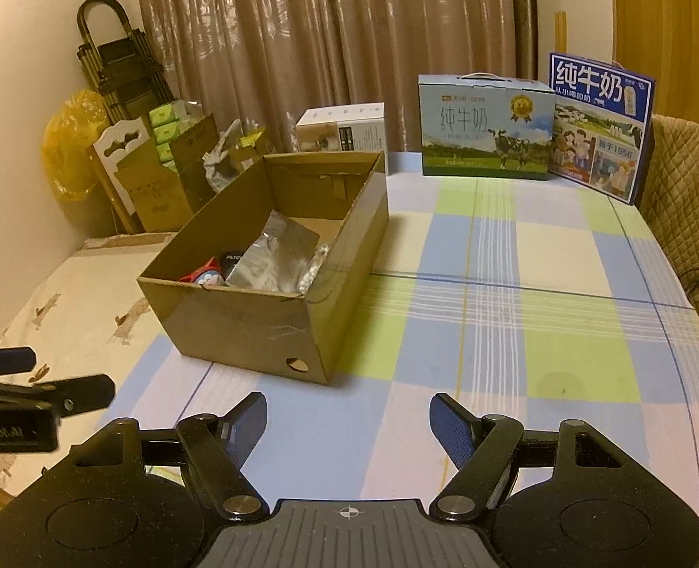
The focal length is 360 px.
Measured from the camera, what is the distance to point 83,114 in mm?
1108

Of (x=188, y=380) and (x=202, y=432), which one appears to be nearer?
(x=202, y=432)

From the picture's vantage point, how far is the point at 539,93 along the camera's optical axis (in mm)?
556

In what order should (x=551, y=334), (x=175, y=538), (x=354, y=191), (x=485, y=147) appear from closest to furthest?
(x=175, y=538), (x=551, y=334), (x=354, y=191), (x=485, y=147)

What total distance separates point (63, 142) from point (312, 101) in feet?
3.788

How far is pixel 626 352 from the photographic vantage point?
344mm

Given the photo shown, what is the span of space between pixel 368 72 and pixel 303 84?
1.030 feet

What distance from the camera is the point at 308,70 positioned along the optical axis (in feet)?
4.929

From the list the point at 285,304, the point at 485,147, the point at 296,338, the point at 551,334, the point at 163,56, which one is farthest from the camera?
the point at 163,56

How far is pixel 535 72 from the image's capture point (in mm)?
1192

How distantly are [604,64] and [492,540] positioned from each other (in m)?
0.791

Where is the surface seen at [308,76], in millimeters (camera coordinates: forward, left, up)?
(1524, 191, 987)

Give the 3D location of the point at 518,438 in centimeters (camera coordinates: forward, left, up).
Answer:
(7.7, -4.2, -3.7)

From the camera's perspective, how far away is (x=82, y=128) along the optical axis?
1095mm

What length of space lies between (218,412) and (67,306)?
3.710 feet

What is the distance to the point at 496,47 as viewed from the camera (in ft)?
3.869

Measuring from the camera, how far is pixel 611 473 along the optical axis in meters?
0.054

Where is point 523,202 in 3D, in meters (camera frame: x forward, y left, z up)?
(0.615, -0.324, 0.157)

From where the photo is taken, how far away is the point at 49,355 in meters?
0.862

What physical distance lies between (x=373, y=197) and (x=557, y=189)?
1.436 feet

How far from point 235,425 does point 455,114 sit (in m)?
0.688

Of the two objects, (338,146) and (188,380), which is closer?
(188,380)
